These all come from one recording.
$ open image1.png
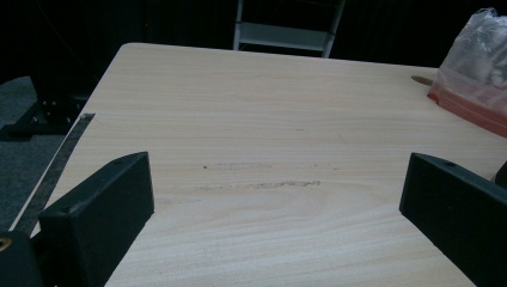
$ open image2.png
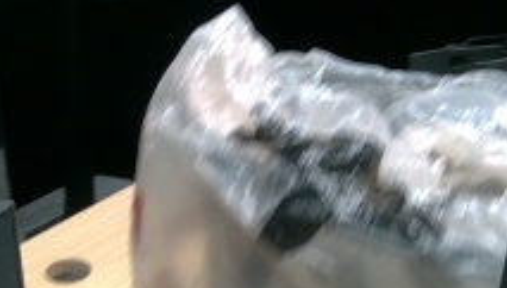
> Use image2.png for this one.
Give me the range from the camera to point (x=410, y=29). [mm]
1274
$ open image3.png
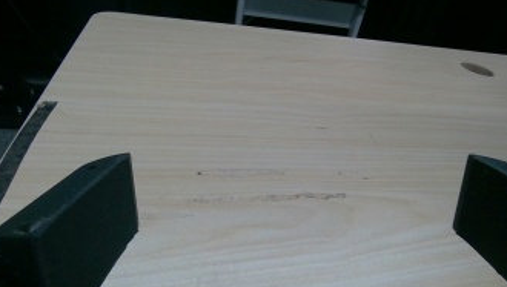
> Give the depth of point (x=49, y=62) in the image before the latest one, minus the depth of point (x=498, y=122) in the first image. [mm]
1308
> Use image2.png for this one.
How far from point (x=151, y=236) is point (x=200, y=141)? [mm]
47
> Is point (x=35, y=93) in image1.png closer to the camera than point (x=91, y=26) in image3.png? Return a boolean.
false
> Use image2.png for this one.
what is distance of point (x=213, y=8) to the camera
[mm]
1520
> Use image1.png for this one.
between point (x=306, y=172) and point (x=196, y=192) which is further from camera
point (x=306, y=172)
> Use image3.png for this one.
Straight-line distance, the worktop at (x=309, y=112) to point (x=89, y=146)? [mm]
189
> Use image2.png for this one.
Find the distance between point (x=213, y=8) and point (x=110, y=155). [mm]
687
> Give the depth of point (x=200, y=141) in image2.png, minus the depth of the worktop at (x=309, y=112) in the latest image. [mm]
-138
